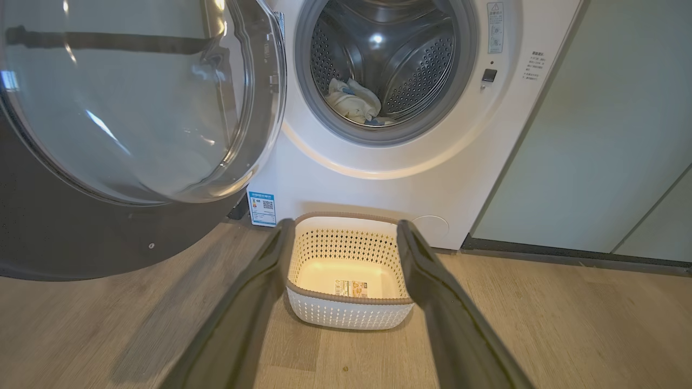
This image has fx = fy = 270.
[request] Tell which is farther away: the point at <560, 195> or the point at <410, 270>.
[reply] point at <560, 195>
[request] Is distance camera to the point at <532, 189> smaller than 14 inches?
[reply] No.
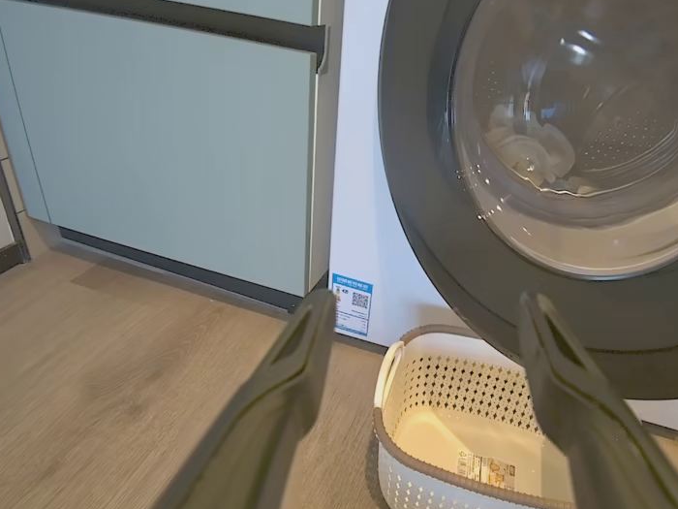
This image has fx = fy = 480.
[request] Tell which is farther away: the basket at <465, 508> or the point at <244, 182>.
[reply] point at <244, 182>
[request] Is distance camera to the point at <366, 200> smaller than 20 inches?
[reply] No.
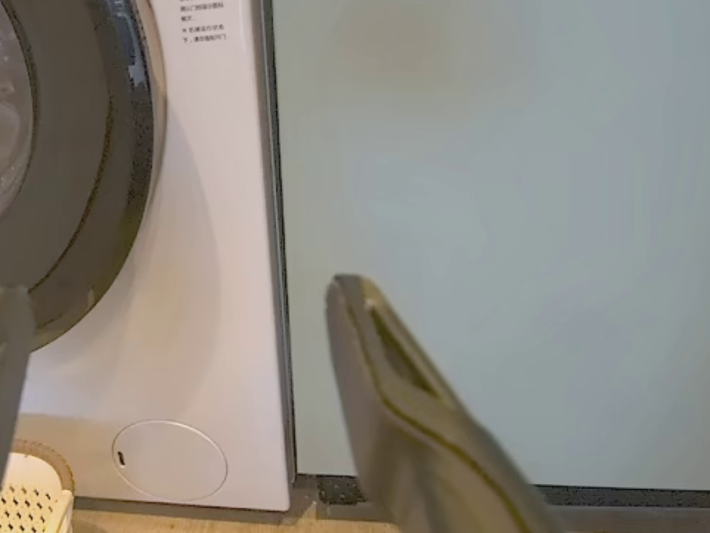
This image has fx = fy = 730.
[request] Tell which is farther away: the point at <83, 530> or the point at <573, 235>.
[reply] point at <83, 530>
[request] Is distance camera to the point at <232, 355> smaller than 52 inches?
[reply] Yes.
